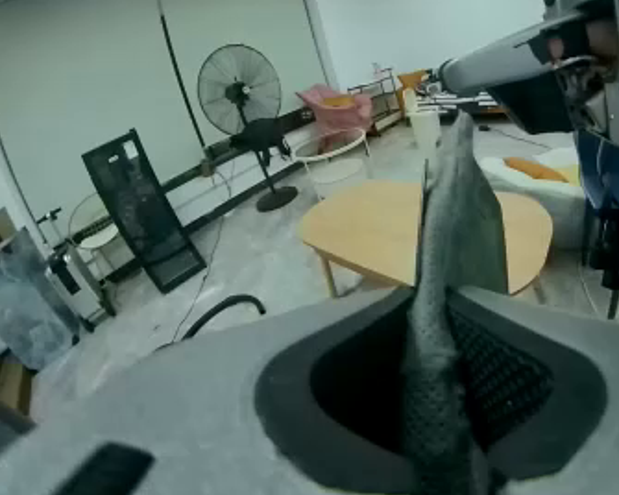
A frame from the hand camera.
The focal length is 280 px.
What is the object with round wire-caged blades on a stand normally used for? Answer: It is used to move air and cool a room.
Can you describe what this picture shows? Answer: A tilted view of a room with a light wooden table, a large fan on a stand, a pink chair and a white sofa, with a grey object with a dark-rimmed opening close to the camera.
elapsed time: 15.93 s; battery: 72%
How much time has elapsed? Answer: 15.93 s
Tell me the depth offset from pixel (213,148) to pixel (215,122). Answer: -0.76 m
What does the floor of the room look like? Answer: It is a smooth, grey floor.
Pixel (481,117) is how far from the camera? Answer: 2.55 m
